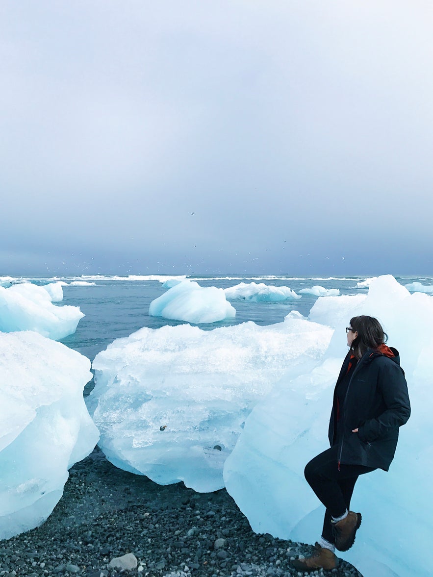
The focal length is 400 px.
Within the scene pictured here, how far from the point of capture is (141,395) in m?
5.62

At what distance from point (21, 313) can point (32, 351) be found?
9.03 metres

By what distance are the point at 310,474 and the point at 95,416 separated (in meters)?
3.60

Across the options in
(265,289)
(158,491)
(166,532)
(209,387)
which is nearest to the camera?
(166,532)

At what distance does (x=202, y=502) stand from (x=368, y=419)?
244cm

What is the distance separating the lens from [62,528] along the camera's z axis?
356cm

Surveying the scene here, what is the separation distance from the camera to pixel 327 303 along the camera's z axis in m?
12.8

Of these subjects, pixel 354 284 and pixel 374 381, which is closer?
pixel 374 381

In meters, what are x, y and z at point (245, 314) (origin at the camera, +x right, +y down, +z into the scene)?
(1.51, 1.38, 20.83)

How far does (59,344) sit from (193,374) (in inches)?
73.4

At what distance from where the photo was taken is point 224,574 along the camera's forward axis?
288cm

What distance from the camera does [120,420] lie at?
17.0 feet

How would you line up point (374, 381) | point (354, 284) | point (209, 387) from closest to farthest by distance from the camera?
point (374, 381) < point (209, 387) < point (354, 284)

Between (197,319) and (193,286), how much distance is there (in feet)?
9.59

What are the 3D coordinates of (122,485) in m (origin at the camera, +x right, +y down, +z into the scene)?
(-1.04, 2.19, 4.44)

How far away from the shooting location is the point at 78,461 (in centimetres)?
473

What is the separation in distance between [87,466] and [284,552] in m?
2.76

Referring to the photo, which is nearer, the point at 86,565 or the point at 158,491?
the point at 86,565

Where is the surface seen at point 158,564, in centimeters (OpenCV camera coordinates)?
(-43, 207, 300)

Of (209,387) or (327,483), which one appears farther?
(209,387)

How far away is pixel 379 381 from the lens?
2.37 meters

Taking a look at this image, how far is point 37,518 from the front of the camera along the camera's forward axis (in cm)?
361

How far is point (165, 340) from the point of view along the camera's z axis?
8.16 meters
